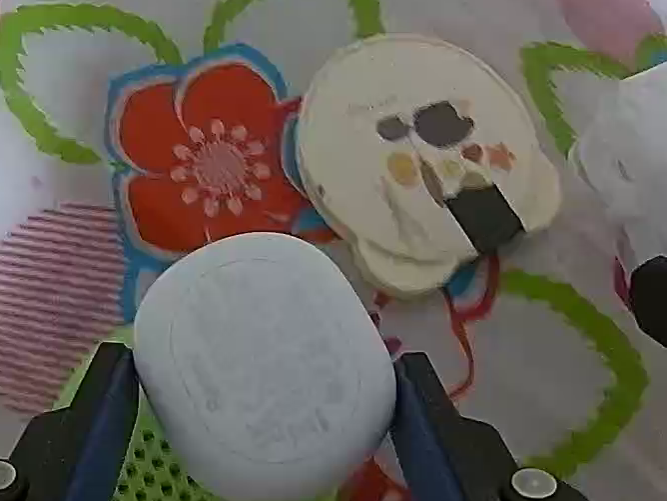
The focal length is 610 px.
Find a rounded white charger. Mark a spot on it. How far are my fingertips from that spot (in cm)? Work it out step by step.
Where the fingertips would meet: pixel (256, 362), depth ≈ 13.1 cm
Rounded white charger: pixel (265, 372), depth ≈ 10.3 cm
Forward = object depth − fingertip depth = 10.3 − 13.1 = -2.8 cm
Right of the fingertips ≈ 0.2 cm
Down from the fingertips ≈ -0.5 cm
Total distance = √(forward² + right² + down²) = √((-2.8)² + 0.2² + (-0.5)²) = 2.9 cm
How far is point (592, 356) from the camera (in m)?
0.16
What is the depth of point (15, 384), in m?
0.15
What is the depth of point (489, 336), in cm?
15.9
